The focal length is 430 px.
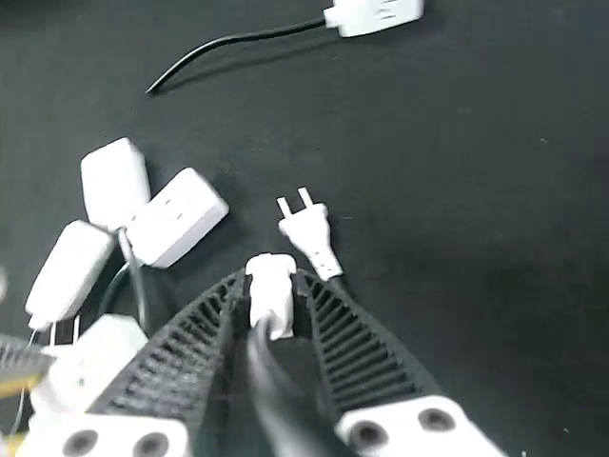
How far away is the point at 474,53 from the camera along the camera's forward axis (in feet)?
0.809

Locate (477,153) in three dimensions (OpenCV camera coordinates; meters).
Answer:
(0.092, -0.035, 0.223)

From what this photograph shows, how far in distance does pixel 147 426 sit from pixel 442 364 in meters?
0.149

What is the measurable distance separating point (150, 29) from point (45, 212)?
0.149m

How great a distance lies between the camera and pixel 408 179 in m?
0.226

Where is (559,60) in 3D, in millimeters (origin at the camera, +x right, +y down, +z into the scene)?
(140, -87, 233)

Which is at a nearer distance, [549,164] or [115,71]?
[549,164]

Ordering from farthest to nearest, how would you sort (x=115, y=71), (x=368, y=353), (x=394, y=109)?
(x=115, y=71)
(x=394, y=109)
(x=368, y=353)

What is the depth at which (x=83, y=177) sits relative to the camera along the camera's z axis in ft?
0.828

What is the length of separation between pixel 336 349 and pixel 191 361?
1.24 inches

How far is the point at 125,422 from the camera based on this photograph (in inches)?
2.97

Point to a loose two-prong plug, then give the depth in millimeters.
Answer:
(310,231), 219 millimeters

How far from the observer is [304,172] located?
0.242 meters

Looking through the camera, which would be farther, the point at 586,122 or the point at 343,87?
the point at 343,87

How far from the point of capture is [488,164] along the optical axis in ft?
0.721

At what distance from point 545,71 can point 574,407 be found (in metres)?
0.167

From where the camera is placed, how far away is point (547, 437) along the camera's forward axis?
0.172 meters

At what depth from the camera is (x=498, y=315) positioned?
0.193 m
